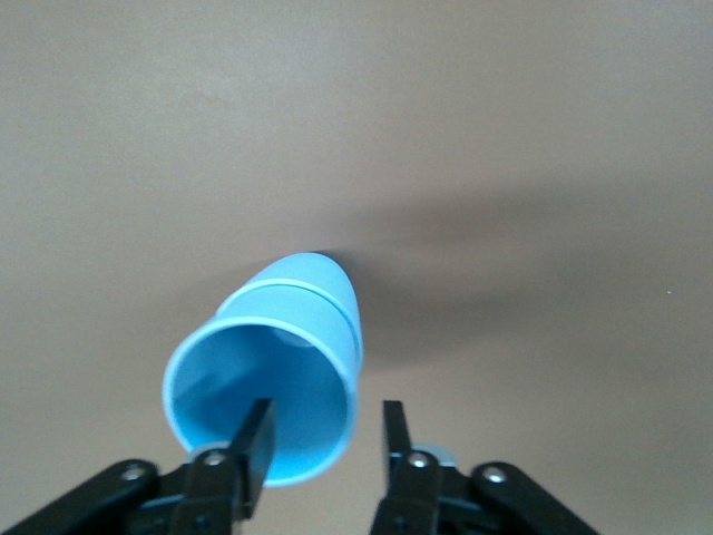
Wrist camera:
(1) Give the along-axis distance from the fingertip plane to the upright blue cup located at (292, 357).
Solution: 108 millimetres
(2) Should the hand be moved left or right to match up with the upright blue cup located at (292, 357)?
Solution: left
